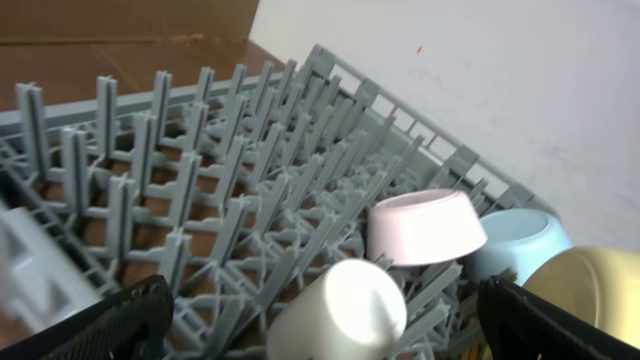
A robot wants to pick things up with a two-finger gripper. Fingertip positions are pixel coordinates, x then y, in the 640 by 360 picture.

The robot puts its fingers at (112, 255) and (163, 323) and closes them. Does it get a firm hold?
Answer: No

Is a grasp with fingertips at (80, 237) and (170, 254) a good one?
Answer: No

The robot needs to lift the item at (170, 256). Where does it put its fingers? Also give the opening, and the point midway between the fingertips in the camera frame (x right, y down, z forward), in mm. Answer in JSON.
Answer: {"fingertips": [[116, 270], [222, 264]], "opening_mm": 61, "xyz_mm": [-95, 55, 205]}

